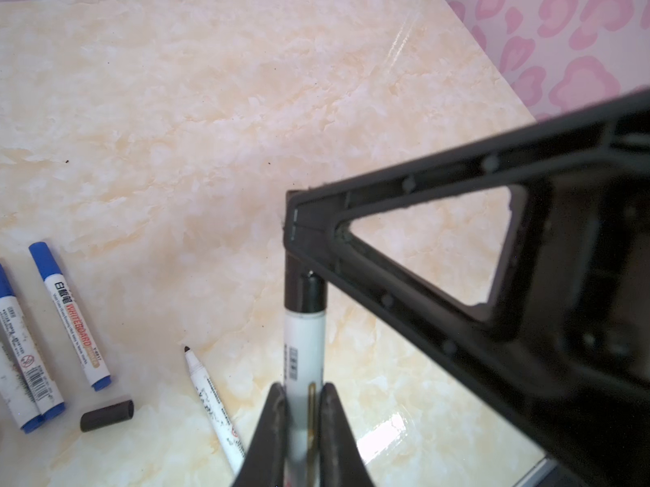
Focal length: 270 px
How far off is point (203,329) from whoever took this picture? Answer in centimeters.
roughly 25.2 centimeters
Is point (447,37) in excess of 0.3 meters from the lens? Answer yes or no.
yes
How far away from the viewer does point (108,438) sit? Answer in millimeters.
roughly 206 millimeters
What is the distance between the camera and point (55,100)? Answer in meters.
roughly 0.285 meters
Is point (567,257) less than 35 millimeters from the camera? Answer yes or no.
no
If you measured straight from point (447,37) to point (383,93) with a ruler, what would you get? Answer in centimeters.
roughly 21.7 centimeters
